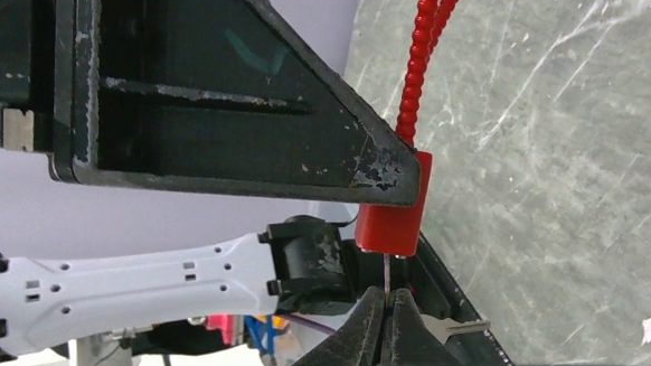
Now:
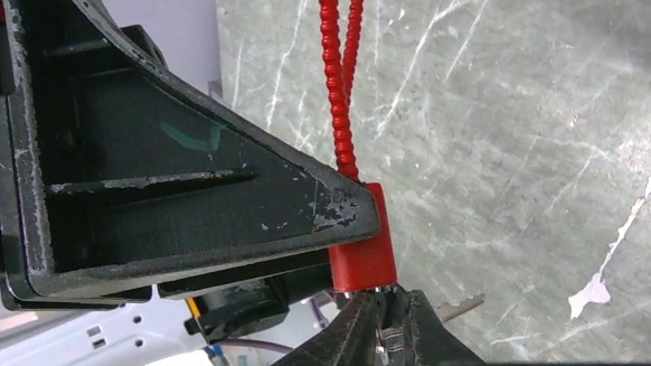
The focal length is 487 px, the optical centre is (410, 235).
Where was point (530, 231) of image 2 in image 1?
[614, 249]
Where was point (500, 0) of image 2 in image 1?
[624, 26]
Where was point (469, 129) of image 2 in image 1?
[570, 145]
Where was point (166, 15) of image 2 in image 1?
[308, 29]
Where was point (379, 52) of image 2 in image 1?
[497, 71]
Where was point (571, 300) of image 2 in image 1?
[645, 324]
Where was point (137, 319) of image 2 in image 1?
[227, 266]
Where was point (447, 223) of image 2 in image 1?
[530, 237]
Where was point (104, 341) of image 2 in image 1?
[195, 277]
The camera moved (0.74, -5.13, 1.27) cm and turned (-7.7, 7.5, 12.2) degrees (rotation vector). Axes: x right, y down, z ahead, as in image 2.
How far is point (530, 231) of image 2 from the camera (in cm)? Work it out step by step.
Same point in image 1: (614, 249)
Lens distortion: small
Without the rotation = (614, 249) rotated by (7.7, -7.5, -12.2) degrees = (536, 149)
Parallax in y = 149 - 231 = -82 px
Pixels from centre = 149 - 235 = -86 px
Depth = (focal length * move down - pixels from centre * move ahead) / parallax = (487 * (-5.13) - (-86) * 1.27) / (-82) = (-2498.31 - (-109.22)) / (-82) = -2389.09 / (-82) = 29.1 cm
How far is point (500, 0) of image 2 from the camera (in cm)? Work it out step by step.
Same point in image 1: (624, 26)
Lens distortion: small
Without the rotation = (624, 26) rotated by (7.7, -7.5, -12.2) degrees = (508, -82)
Parallax in y = -82 - 0 = -82 px
Pixels from centre = -82 - 235 = -317 px
Depth = (focal length * move down - pixels from centre * move ahead) / parallax = (487 * (-5.13) - (-317) * 1.27) / (-82) = (-2498.31 - (-402.59)) / (-82) = -2095.72 / (-82) = 25.6 cm
